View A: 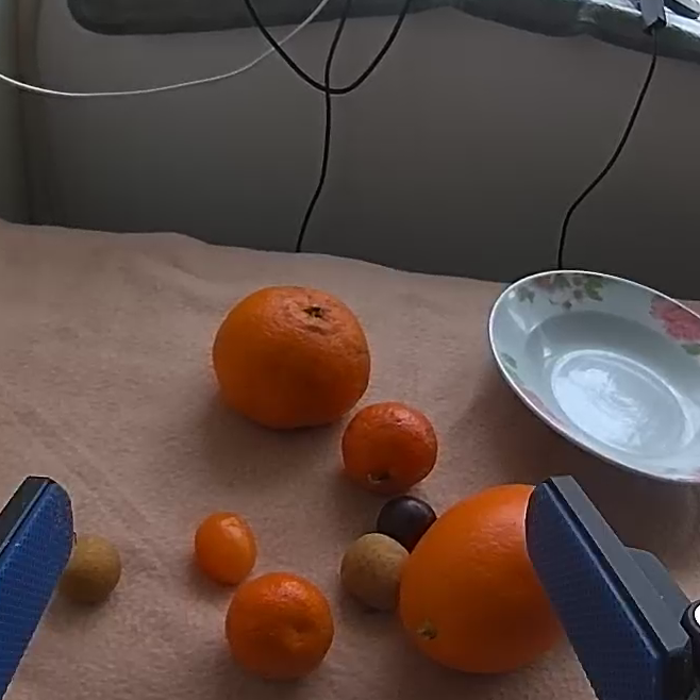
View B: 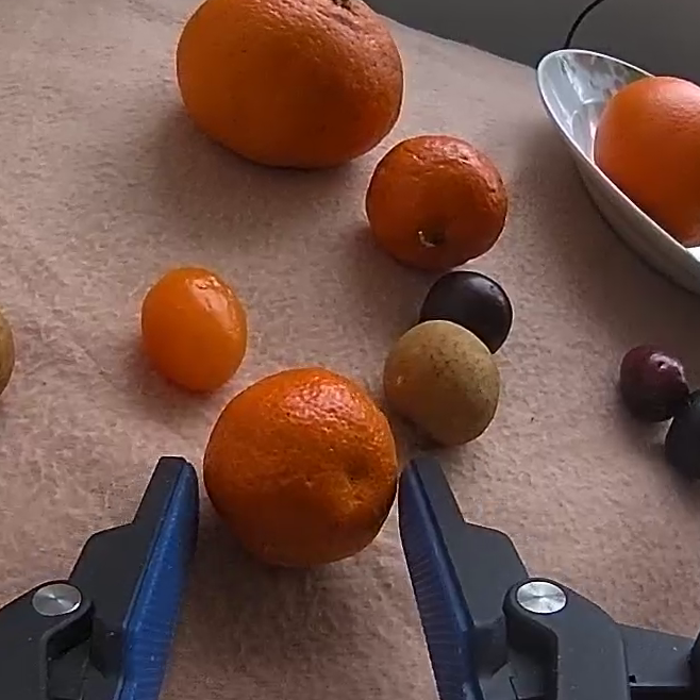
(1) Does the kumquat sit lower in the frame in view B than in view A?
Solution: no
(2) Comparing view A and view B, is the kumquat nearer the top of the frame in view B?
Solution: yes
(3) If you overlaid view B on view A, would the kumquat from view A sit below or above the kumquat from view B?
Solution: below
